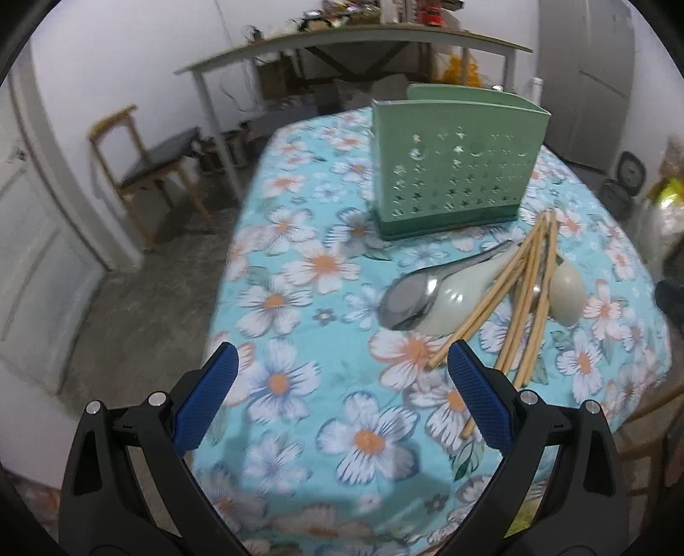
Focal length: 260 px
Q1. Has the spot at pixel (213, 246) got more than 30 inches of space between it and the camera?
A1. Yes.

Q2. camera to the spot at pixel (220, 320) distance pls
Give it in inches. Round it.
A2. Around 9 inches.

Q3. Depth estimate for the spot at pixel (340, 308), please. Give it in inches. Round it.
A3. Around 9 inches.

